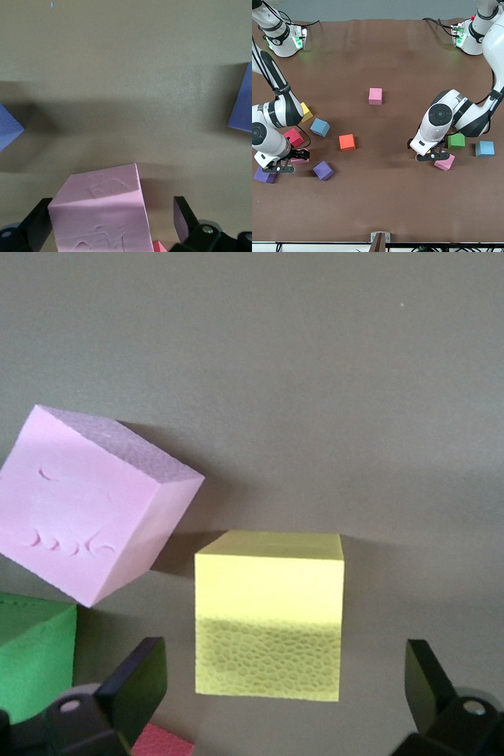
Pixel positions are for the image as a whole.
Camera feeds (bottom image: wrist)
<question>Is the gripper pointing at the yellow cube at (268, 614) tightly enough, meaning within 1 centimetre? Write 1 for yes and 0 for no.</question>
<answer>0</answer>
